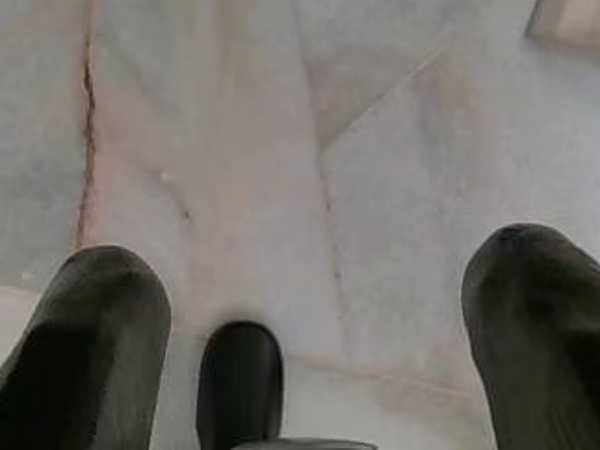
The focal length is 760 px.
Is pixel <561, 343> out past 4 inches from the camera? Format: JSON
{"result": false}
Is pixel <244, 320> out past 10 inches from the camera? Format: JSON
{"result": true}
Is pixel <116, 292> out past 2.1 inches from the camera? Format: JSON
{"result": true}
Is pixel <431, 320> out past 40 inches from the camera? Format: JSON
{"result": false}
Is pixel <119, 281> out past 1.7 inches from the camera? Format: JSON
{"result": true}
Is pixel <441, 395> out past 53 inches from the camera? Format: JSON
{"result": false}
